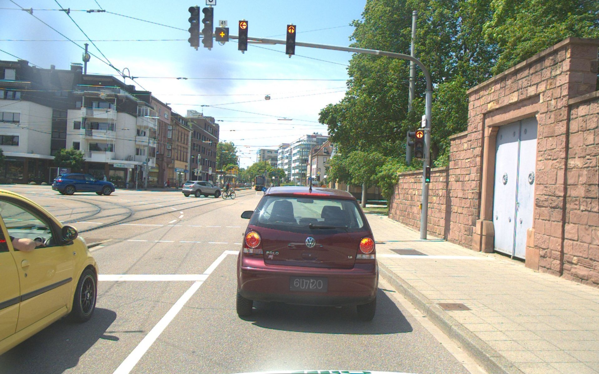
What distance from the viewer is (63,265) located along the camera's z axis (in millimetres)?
4728

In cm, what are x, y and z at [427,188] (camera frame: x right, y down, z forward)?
(425, 16, 1740)

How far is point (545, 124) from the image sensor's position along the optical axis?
9324mm

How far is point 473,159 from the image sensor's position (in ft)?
42.3

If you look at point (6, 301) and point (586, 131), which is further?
point (586, 131)

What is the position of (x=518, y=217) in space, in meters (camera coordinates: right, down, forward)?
(4.62, 0.68, 10.87)

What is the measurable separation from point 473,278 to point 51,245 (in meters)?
6.15

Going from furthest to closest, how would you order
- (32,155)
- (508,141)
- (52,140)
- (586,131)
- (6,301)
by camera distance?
1. (52,140)
2. (32,155)
3. (508,141)
4. (586,131)
5. (6,301)

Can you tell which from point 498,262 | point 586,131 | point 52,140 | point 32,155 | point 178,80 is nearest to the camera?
point 586,131

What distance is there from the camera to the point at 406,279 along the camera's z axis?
7944 mm

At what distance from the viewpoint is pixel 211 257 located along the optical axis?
33.0 feet

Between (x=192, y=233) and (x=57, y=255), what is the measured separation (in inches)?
396

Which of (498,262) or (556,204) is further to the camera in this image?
(498,262)

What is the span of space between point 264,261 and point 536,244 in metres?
6.29

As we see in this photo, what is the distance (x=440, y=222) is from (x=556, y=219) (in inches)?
278

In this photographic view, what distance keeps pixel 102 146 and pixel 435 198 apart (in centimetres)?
6862

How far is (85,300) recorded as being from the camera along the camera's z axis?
17.3 ft

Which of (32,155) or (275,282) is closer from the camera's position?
(275,282)

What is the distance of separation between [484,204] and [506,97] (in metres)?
2.54

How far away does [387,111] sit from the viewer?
1145 inches

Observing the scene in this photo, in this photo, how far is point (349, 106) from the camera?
2692 centimetres

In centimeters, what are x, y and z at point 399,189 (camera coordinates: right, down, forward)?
(410, 25, 2177)

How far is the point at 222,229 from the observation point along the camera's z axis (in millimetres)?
16037
